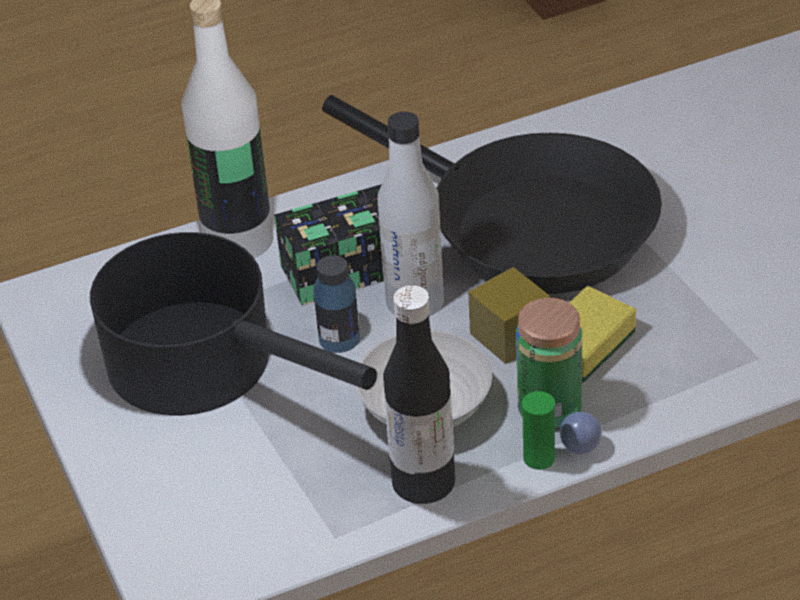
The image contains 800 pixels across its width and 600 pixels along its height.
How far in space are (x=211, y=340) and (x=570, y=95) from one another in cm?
201.4

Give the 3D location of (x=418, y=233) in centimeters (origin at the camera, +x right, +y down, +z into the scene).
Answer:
(1.8, -6.5, 200.3)

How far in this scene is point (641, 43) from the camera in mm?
3953

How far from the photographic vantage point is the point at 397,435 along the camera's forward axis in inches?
72.37

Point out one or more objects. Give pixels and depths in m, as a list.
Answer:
- bottle (409, 217): 1.987 m

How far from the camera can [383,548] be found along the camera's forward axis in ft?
6.073

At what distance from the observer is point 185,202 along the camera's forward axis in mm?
3661

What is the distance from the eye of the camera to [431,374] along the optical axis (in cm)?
179.2

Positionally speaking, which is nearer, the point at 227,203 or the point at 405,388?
the point at 405,388

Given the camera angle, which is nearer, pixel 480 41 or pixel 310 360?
pixel 310 360

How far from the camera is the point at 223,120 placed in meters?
2.036

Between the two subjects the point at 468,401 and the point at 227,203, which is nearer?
the point at 468,401

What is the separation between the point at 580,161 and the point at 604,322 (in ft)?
0.891

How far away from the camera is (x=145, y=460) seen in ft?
6.398

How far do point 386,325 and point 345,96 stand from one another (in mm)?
1851

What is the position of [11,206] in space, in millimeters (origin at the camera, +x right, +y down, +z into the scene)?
(-703, -169, 3680)

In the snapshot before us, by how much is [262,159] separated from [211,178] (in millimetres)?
59

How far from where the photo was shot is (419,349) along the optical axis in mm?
1777
